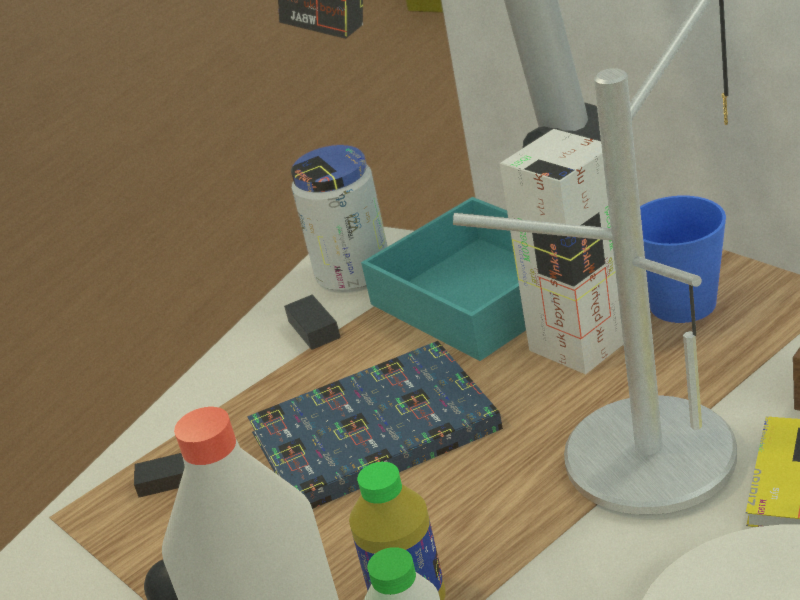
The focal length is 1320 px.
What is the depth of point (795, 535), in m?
0.960
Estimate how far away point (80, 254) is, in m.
3.295
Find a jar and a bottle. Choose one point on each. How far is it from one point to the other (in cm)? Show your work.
Jar: pixel (338, 214), depth ~ 133.5 cm
Bottle: pixel (393, 523), depth ~ 93.5 cm
Offset in the image plane ~ 25.2 cm
Depth offset = 133.5 - 93.5 = 40.0 cm
Straight-line distance = sqrt(offset in the image plane**2 + depth offset**2) = sqrt(25.2**2 + 40.0**2) = 47.3 cm
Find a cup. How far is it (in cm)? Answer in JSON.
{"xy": [687, 256], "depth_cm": 118.0}
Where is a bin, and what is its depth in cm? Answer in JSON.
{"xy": [454, 277], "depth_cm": 136.7}
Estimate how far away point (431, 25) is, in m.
4.154
